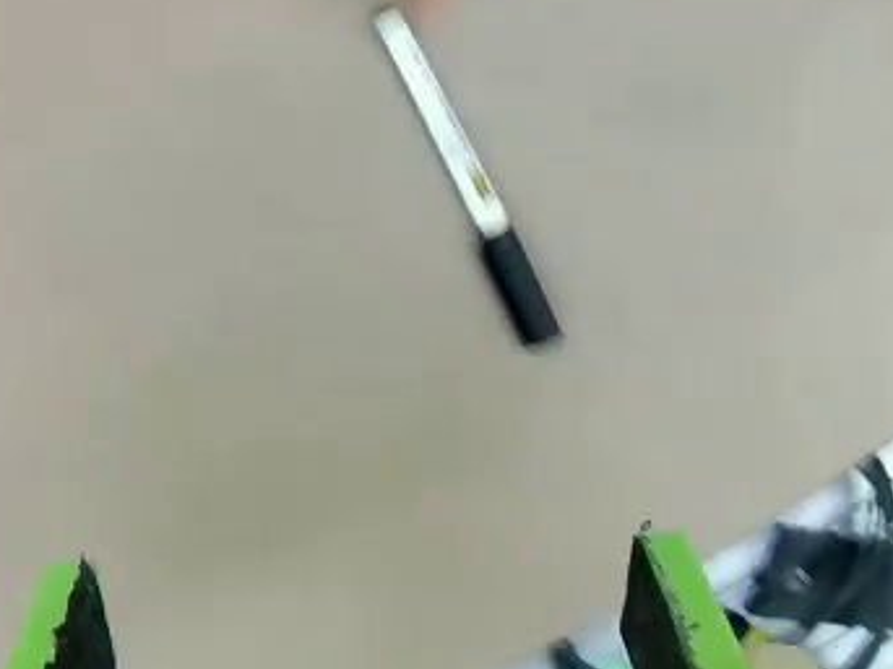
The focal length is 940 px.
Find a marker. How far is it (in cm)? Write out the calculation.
Position in the image: (464, 173)
Opposite edges: (389, 8), (544, 344)
Size in pixels = √((544 - 389)² + (344 - 8)²) = 370 px
Real size ≈ 13.6 cm
Distance = focal length · real size / size in pixels = 940 · 13.6 / 370 = 34.6 cm
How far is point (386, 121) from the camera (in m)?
0.34
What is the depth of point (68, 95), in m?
0.34
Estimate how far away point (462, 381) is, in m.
0.35
